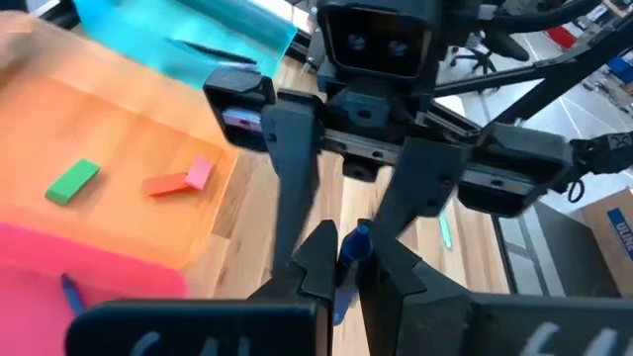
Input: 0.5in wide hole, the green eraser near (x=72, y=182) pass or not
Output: no
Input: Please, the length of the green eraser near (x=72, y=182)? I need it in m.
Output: ~0.048m
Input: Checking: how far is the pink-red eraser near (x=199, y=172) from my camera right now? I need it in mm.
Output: ~364mm
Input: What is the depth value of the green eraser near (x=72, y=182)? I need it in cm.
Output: ~30.1cm
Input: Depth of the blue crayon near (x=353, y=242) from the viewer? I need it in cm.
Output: ~9.3cm
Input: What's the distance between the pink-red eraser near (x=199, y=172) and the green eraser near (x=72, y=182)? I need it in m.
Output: ~0.117m
